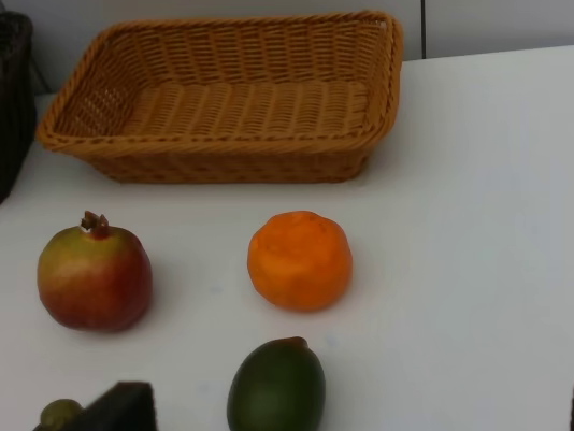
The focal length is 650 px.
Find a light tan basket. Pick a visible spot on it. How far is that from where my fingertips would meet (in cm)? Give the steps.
Where the fingertips would meet: at (367, 413), depth ~ 12.0 cm
Light tan basket: at (216, 162), depth ~ 53.2 cm
Ahead = object depth - fingertip depth = 53.2 - 12.0 = 41.2 cm
Right of the fingertips ~ -10.8 cm
Down from the fingertips ~ -10.0 cm
Total distance = sqrt(ahead**2 + right**2 + down**2) = sqrt(41.2**2 + (-10.8)**2 + (-10.0)**2) = 43.8 cm
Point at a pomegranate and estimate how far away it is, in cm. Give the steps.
Pixel: (95, 277)
Edge pixels: (44, 247), (148, 309)
Apparent span = sqrt((148 - 44)**2 + (309 - 247)**2) = 121 px
True span ~ 8.0 cm
Distance = focal length * true span / apparent span = 650 * 8.0 / 121 = 43.0 cm
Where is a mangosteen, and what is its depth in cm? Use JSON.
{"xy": [47, 420], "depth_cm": 36.3}
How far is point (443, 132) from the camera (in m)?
0.587
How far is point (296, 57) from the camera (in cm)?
64.6
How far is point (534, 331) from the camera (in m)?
0.436
